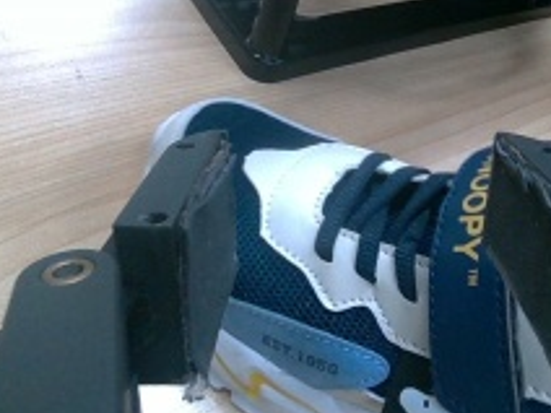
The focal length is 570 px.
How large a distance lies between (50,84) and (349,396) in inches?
6.98

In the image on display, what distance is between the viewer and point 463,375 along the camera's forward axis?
0.482ft

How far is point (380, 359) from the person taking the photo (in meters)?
0.160

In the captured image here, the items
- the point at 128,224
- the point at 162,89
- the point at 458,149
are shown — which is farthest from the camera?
the point at 458,149

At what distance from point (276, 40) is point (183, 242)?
0.204 m

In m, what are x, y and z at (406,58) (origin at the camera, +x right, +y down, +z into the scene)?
(0.076, -0.085, 0.317)

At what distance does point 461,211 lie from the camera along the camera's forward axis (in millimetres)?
146

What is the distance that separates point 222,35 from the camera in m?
0.283

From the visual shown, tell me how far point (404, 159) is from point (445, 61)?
0.093 meters

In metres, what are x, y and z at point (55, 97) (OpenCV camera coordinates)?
(-0.091, -0.046, 0.243)

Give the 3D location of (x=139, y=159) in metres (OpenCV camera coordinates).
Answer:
(-0.055, -0.019, 0.235)

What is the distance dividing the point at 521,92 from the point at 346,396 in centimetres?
23.7

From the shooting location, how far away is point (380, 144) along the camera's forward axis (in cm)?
27.2

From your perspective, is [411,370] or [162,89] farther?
[162,89]

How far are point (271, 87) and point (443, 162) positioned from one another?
0.093 metres

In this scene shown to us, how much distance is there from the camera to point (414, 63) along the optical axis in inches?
12.45

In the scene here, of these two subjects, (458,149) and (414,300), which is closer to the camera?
(414,300)

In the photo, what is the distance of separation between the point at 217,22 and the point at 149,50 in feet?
0.125

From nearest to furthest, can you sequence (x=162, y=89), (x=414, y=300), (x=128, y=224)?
(x=128, y=224)
(x=414, y=300)
(x=162, y=89)

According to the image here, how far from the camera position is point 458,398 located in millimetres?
149

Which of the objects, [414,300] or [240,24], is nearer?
[414,300]

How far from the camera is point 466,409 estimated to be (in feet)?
0.489

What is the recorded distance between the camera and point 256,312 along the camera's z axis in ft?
0.549
